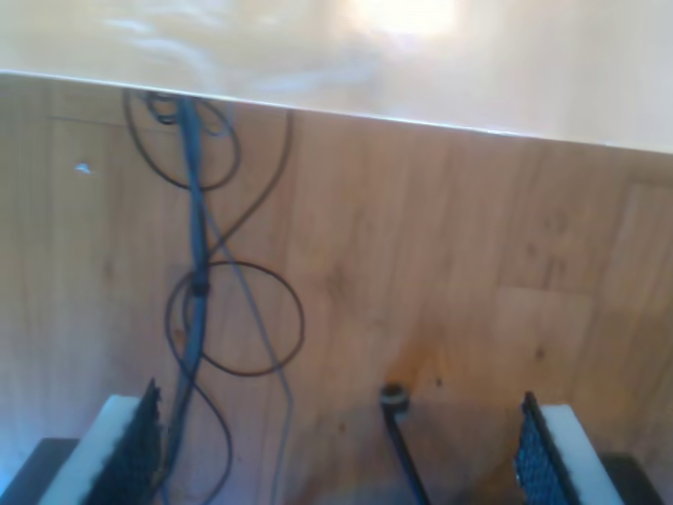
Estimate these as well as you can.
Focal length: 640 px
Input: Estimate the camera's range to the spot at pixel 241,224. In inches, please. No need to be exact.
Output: 18 in
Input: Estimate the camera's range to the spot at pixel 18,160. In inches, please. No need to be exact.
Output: 17 in
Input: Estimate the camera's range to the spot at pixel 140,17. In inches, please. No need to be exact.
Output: 11 in
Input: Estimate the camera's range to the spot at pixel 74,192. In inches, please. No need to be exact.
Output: 18 in
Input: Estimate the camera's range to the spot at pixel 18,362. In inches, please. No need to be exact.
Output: 19 in
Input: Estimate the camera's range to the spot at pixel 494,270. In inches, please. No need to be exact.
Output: 20 in
